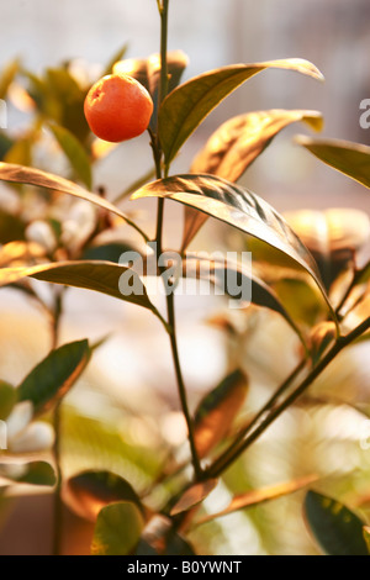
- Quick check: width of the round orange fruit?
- 2.5 cm
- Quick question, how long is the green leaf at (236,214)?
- 8.3 cm
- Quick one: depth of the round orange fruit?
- 36.7 cm
